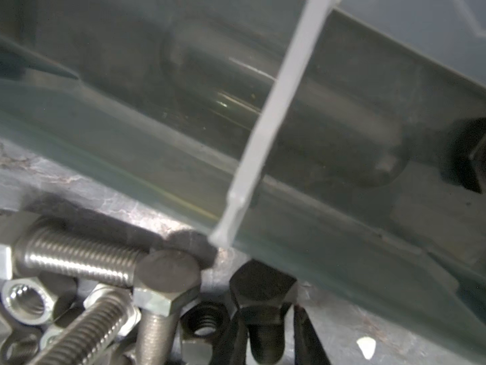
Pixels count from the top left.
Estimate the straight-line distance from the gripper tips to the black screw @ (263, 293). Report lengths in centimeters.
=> about 1.6 centimeters
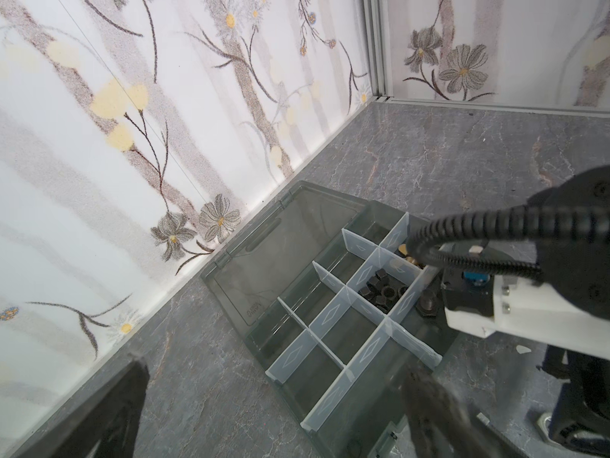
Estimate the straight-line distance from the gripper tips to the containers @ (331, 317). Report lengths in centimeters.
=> about 27.5 centimeters
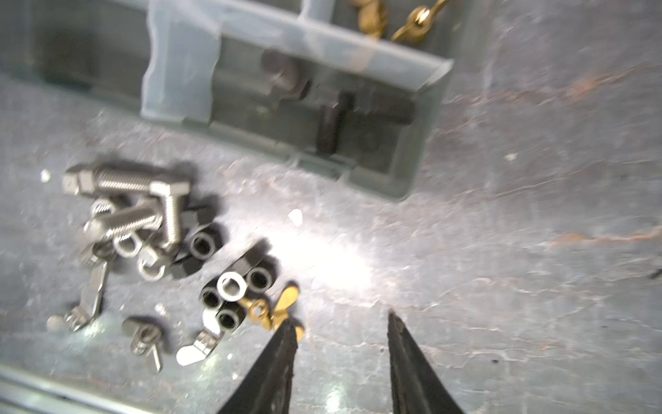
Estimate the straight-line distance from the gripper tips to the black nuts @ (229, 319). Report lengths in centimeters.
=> about 15.6 centimeters
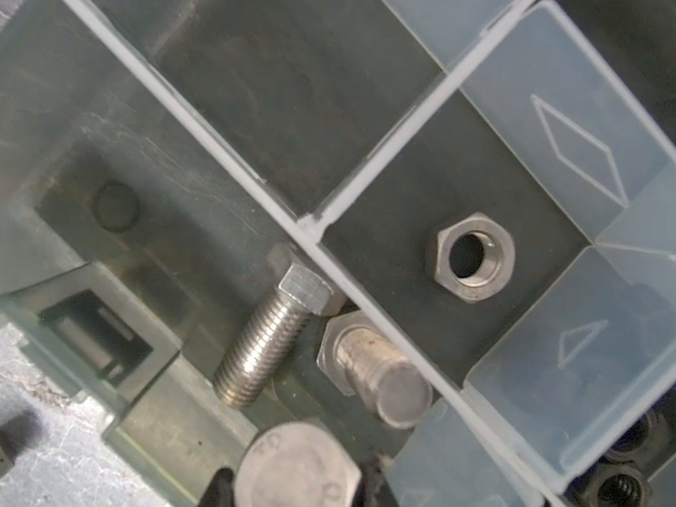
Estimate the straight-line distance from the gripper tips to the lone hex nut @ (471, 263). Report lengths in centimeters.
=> about 8.8 centimeters
